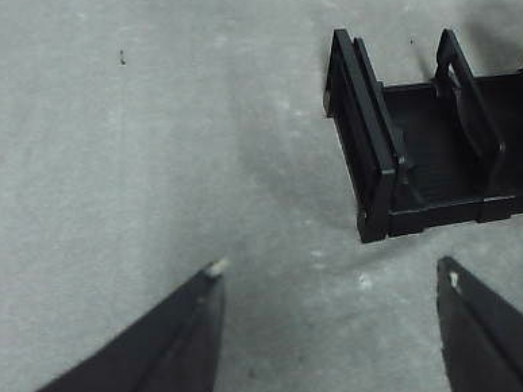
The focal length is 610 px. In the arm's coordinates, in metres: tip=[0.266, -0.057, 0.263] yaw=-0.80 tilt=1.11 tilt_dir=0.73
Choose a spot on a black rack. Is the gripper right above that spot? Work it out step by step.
Black rack: pixel (454, 148)
Going straight down, the gripper lands: below the picture
Error right in the picture ~ 0.105 m
Error up in the picture ~ 0.238 m
Picture right, in the arm's axes = (cos(yaw), sin(yaw)) = (cos(-0.80), sin(-0.80)) = (0.697, -0.717)
Picture up, in the arm's axes = (-sin(yaw), cos(yaw)) = (0.717, 0.697)
Move = error right * picture right + error up * picture up = 0.105 * (0.697, -0.717) + 0.238 * (0.717, 0.697) = (0.244, 0.091) m
Target = tip + move = (0.266, -0.057) + (0.244, 0.091) = (0.510, 0.034) m
Distance to move = sqrt(0.244**2 + 0.091**2) = 0.260 m
Lined up (within 0.02 m)? 0.260 >= 0.02, so no
